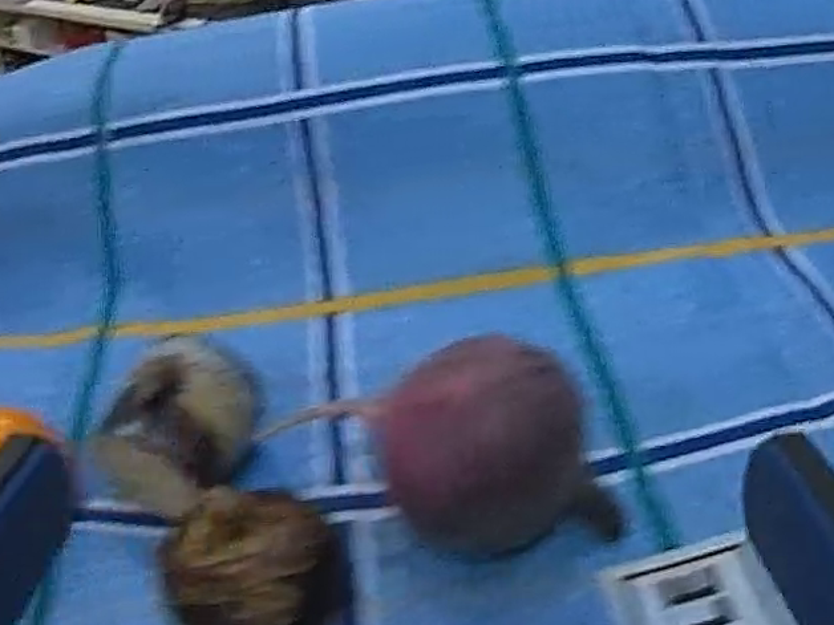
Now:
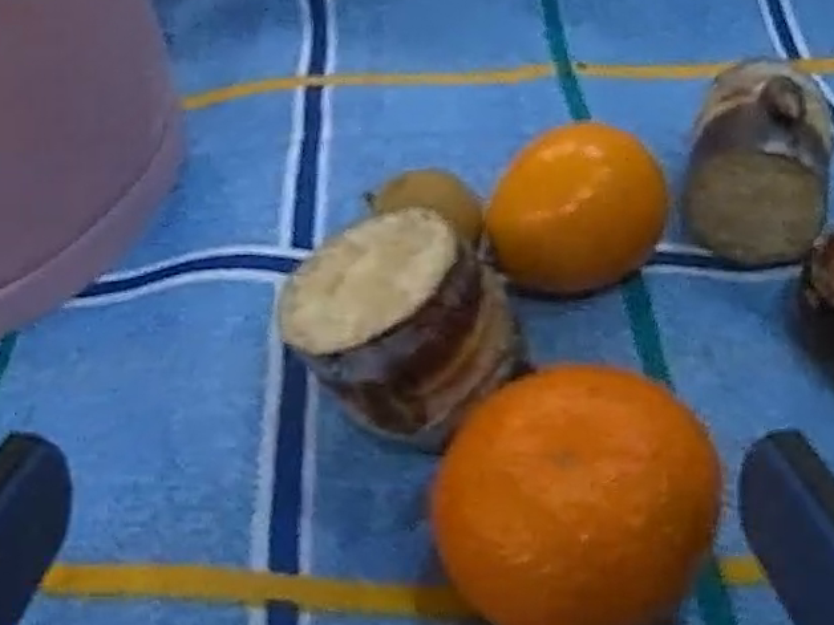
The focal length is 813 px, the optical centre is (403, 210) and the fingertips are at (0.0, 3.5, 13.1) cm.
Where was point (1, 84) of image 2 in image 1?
out of view
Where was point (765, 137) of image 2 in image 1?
[130, 419]
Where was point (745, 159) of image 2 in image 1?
[113, 439]
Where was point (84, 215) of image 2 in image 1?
out of view
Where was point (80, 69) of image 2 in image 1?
out of view
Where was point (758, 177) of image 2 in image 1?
[132, 453]
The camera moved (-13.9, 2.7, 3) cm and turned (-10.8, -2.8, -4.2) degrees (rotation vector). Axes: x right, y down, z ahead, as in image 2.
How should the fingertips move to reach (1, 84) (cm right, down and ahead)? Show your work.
Match in image 1: out of view, so can't triangulate
Estimated depth ≈ 16.2 cm
Right of the camera ≈ -8.9 cm
Down from the camera ≈ -2.8 cm
Offset = (right, down, depth) − fingertips = (-8.9, -2.8, 16.2) − (0.0, 3.5, 13.1) = (-8.9, -6.3, 3.1) cm
Would the fingertips close on that exact spot? no
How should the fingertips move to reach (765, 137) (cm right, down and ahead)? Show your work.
Match in image 1: (130, 419)
Lens distortion: too large to triangulate
Estimated depth ≈ 16.5 cm
Right of the camera ≈ 7.9 cm
Down from the camera ≈ -1.6 cm
Offset = (right, down, depth) − fingertips = (7.9, -1.6, 16.5) − (0.0, 3.5, 13.1) = (7.9, -5.1, 3.4) cm
Would the fingertips close on that exact spot? no
